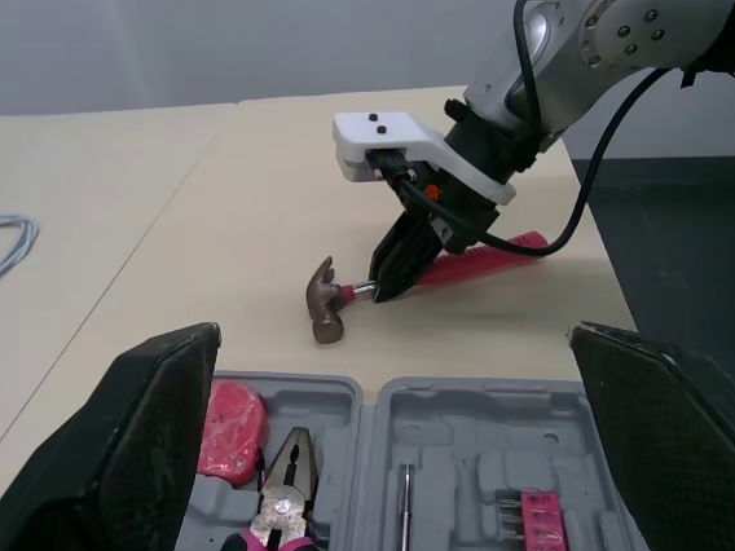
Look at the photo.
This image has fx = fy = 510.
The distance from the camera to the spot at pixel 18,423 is 0.312 m.
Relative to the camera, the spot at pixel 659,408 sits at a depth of 0.074 m.
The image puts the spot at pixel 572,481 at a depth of 0.240 m.
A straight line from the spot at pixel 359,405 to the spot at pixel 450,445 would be 0.052 m long.
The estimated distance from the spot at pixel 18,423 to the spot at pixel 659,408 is 0.364 m.
